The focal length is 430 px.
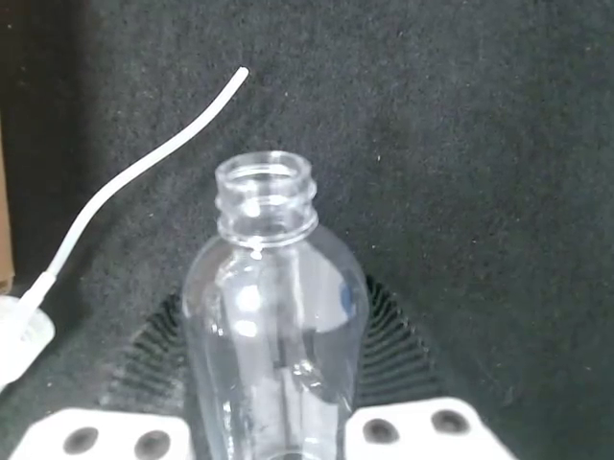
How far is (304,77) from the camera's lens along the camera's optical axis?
150mm

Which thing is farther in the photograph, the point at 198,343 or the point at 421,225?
the point at 421,225

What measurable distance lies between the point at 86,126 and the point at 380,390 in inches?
4.93

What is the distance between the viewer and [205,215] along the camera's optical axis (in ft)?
0.49

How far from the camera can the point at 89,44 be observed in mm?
146

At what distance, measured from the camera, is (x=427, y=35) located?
0.494ft

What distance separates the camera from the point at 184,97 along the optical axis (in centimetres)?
14.8

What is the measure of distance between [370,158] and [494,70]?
53 millimetres

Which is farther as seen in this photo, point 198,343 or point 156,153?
point 156,153

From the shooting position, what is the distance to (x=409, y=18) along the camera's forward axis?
150 mm

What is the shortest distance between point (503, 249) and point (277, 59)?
10.4 cm

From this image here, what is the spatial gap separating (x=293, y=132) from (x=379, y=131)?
30mm

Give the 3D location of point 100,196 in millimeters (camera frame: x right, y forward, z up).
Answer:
(-66, 145, 9)

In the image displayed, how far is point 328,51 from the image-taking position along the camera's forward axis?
149 millimetres

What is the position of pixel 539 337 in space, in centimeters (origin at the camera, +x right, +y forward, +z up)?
(8.7, 15.9, -4.1)

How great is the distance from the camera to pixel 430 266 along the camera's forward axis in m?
0.16
